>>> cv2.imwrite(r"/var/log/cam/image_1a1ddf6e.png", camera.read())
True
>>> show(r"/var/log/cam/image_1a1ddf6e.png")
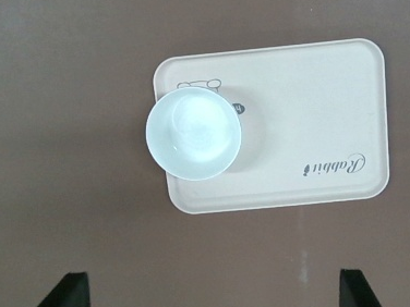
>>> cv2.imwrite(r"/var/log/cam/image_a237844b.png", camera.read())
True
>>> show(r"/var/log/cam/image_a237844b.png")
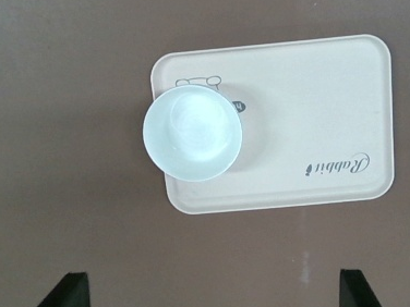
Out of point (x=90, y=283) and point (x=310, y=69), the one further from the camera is point (x=90, y=283).
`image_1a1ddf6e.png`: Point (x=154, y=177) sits 24.0 inches from the camera.
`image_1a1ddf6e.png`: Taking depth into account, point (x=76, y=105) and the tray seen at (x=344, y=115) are 14.4 inches apart.
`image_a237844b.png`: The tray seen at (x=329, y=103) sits 21.1 inches from the camera.
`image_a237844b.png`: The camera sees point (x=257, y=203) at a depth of 23.0 inches.
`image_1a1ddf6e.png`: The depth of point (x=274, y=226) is 24.0 inches.
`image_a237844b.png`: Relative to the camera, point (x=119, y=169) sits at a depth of 23.4 inches.
